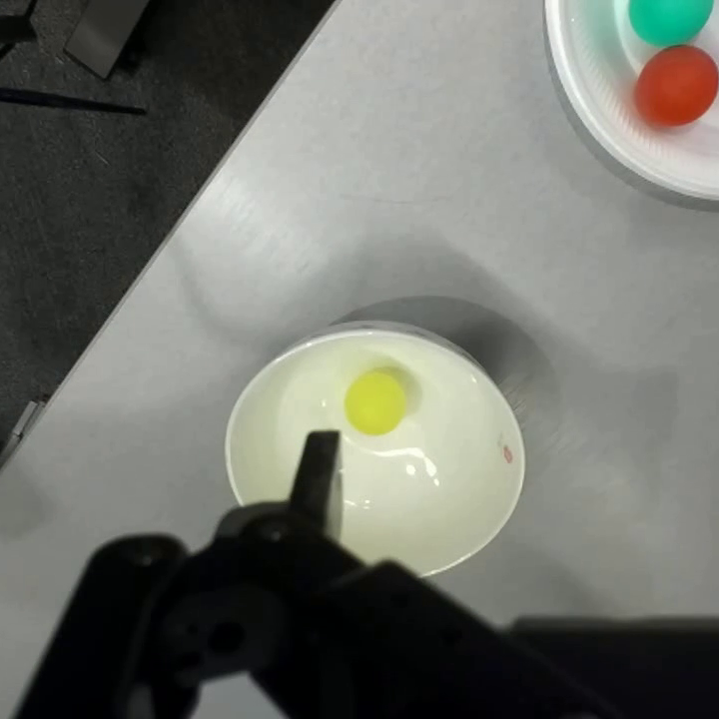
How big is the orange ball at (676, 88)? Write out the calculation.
Real span ≈ 3.8 cm
Opposite edges: (676, 46), (676, 125)
Span in pixels = 125 - 46 = 79 px
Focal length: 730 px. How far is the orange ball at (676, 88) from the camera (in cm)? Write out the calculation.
Distance = focal length × real span / span in pixels = 730 × 3.8 / 79 = 35.1 cm
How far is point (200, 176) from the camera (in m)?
1.191
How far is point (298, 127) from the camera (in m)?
0.419
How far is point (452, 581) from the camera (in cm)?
56.8
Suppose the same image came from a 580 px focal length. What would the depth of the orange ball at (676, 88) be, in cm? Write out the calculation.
Distance = focal length × real span / span in pixels = 580 × 3.8 / 79 = 27.9 cm
